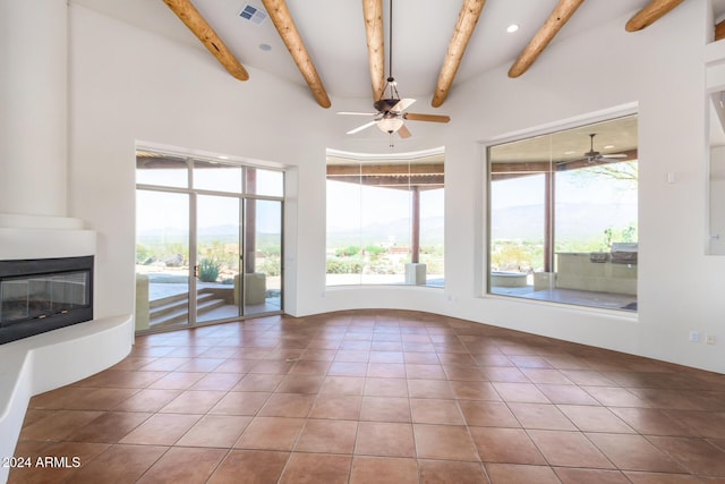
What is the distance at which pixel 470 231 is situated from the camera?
597cm

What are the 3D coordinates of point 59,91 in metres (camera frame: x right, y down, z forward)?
(-3.50, -1.74, 3.92)

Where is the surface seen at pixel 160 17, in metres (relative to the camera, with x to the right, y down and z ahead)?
(-2.60, -2.89, 4.36)

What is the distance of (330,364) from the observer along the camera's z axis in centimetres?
394

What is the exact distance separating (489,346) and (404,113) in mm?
3292

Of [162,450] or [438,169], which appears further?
[438,169]

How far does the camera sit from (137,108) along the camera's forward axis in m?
4.57

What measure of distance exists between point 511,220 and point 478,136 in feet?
5.10

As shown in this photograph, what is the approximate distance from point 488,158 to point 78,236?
20.1 ft

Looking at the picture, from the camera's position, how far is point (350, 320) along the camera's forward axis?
6020 millimetres

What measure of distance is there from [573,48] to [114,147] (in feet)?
20.9

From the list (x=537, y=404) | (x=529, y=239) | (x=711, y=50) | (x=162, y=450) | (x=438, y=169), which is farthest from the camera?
(x=438, y=169)

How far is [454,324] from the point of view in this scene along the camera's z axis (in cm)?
576

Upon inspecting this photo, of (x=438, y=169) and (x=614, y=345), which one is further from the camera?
(x=438, y=169)

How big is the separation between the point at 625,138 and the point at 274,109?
5301 millimetres

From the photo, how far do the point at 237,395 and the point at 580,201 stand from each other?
513cm

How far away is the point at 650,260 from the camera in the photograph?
4.16 metres

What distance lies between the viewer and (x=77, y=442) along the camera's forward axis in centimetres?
241

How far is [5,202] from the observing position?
11.4 ft

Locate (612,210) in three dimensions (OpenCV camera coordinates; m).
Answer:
(3.42, -0.43, 4.63)

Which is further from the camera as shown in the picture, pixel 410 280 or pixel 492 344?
pixel 410 280

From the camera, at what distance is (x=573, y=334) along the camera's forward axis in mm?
4816

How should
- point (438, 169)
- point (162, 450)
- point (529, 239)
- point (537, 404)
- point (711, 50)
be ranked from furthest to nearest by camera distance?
point (438, 169) → point (529, 239) → point (711, 50) → point (537, 404) → point (162, 450)
